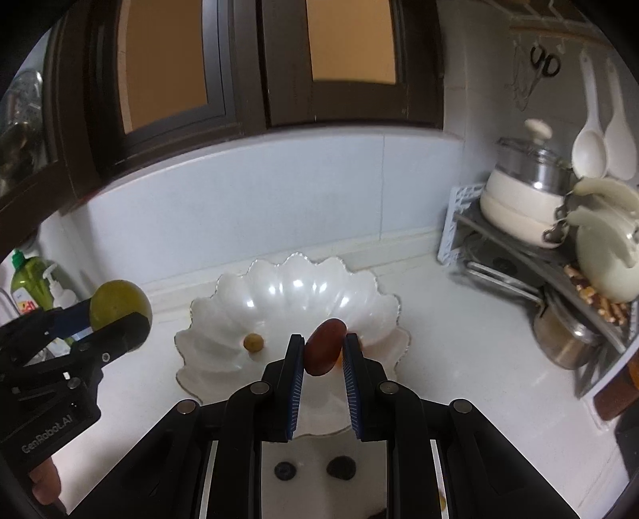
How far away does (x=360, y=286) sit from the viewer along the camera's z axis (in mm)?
348

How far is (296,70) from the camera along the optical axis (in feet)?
0.97

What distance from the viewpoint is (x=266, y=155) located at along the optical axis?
1.040ft

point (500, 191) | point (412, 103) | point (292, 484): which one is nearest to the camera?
point (292, 484)

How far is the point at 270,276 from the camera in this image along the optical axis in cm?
38.3

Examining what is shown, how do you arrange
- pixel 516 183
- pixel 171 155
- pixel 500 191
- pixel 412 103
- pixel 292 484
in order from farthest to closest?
1. pixel 412 103
2. pixel 171 155
3. pixel 500 191
4. pixel 516 183
5. pixel 292 484

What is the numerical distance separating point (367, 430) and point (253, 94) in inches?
17.07

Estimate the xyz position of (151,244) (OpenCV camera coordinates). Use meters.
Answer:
(-0.287, -0.050, 0.338)

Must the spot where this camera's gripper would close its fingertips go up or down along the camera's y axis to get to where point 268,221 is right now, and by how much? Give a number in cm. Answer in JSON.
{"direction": "up", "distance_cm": 12.1}

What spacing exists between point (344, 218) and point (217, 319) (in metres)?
0.26

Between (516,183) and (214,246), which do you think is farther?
(214,246)

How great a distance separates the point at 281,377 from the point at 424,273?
0.43 m

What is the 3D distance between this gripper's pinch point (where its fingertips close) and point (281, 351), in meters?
0.21

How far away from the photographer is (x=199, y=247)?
0.37 metres

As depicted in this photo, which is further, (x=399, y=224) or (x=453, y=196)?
(x=399, y=224)

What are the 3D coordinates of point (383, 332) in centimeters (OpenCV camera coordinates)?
(7.4, 7.2, 29.3)

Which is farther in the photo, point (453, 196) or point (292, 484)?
point (453, 196)

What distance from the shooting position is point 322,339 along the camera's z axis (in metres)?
0.12

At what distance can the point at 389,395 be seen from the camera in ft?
0.23

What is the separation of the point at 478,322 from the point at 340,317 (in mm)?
230

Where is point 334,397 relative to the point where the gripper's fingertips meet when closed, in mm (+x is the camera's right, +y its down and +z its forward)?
(12, 107, 134)

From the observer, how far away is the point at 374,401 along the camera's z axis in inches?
2.80

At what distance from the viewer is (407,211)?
44.0 centimetres

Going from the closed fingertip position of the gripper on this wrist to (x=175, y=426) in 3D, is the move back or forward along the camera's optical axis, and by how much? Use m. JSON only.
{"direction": "back", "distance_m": 0.078}

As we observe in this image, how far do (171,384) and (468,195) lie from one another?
0.57 m

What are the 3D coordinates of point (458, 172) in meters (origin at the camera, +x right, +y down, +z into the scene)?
(0.272, -0.206, 0.413)

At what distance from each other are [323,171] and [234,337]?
283mm
